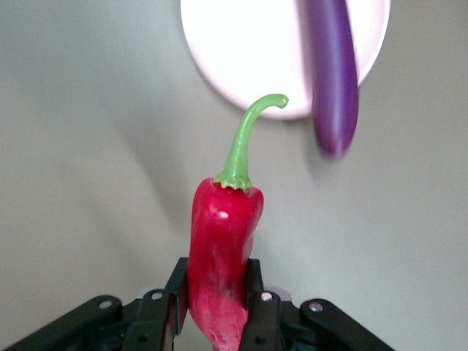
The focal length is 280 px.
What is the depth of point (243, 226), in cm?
13.0
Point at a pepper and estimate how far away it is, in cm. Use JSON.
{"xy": [228, 205], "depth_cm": 12.7}
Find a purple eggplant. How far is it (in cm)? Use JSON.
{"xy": [335, 99], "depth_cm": 24.6}
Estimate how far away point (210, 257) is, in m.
0.130
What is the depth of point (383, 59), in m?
0.302
